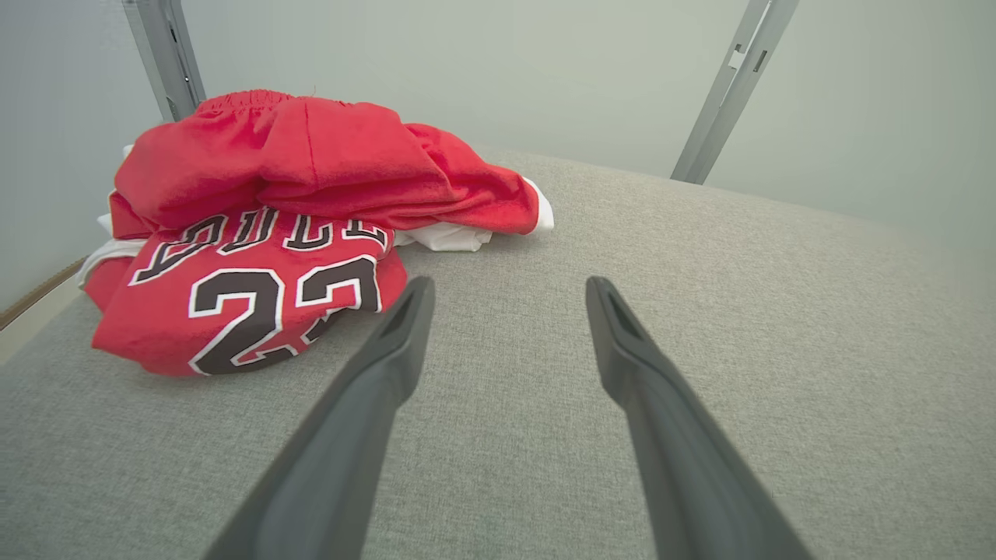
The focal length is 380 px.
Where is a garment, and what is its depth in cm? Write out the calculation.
Location: (271, 187)
Edge pixels: (97, 304), (444, 132)
Span in pixels = √((444 - 97)² + (304 - 132)²) = 387 px
Actual span ≈ 22.4 cm
Depth = focal length · actual span / span in pixels = 380 · 22.4 / 387 = 22.0 cm
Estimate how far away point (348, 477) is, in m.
0.06
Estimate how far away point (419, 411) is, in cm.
20.0
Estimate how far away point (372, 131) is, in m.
0.22
